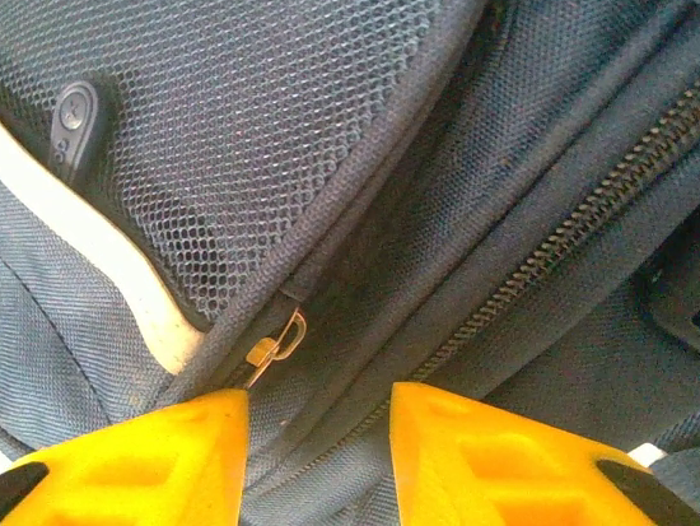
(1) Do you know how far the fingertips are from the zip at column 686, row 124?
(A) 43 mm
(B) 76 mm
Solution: B
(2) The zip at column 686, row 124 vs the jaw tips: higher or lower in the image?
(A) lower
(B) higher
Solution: B
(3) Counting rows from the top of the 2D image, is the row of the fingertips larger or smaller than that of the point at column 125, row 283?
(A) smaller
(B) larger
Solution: B
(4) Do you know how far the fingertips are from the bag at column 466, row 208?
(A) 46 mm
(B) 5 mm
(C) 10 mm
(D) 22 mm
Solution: A
